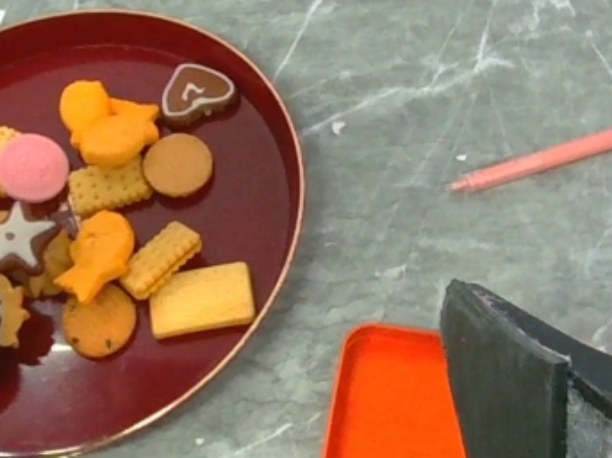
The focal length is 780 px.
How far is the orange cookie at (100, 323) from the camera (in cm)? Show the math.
Actual size ≈ 3.9 cm
Edge pixels: (67, 335), (136, 311)
Size in the image = sqrt((136 - 67)^2 + (335 - 311)^2) = 73 px
Depth = focal length * actual size / size in the image = 780 * 3.9 / 73 = 41.7 cm
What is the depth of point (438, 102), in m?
0.476
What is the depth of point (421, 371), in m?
0.388
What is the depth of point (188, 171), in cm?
45.9
